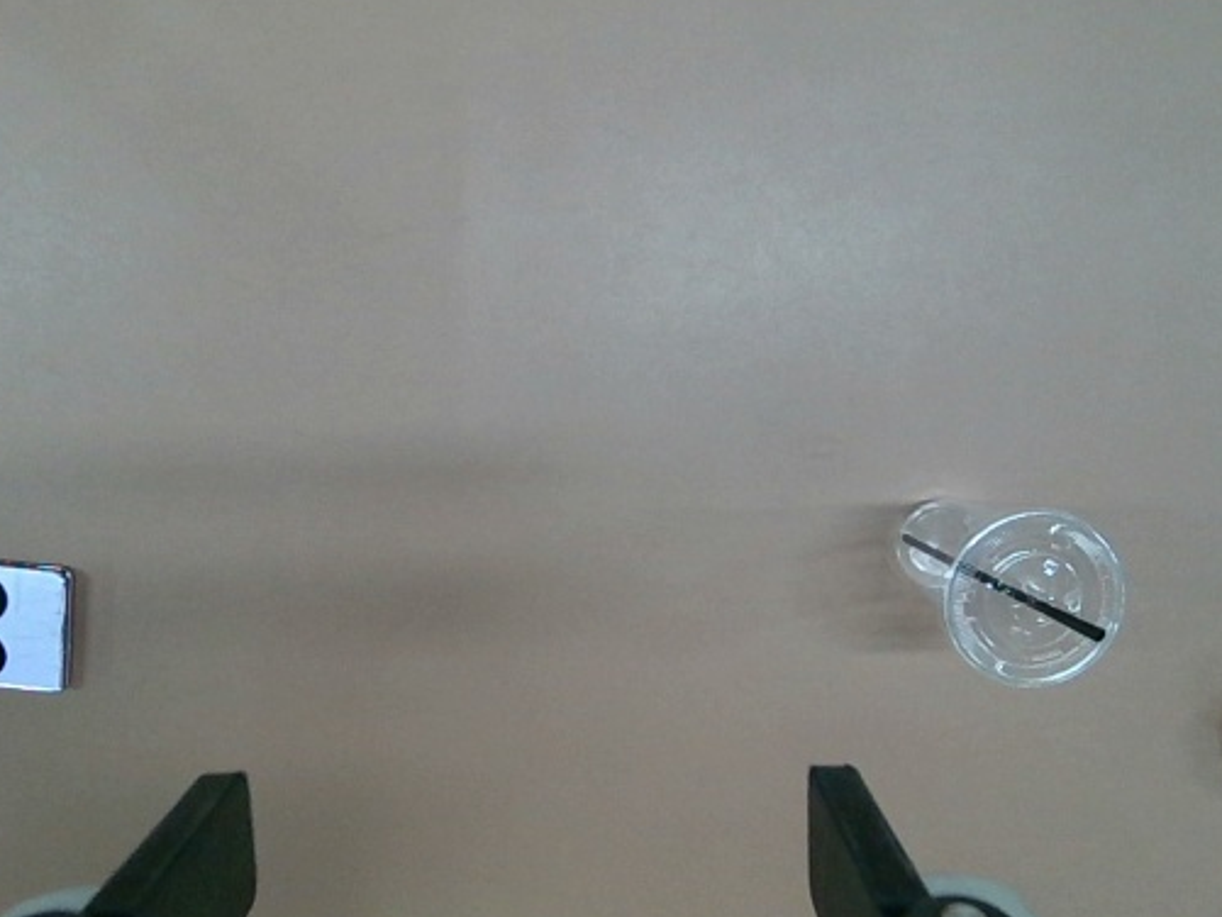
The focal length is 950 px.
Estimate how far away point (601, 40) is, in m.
0.615
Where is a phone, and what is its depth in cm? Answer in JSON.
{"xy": [15, 623], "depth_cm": 64.3}
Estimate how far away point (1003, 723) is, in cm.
66.9
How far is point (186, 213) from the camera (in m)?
0.629
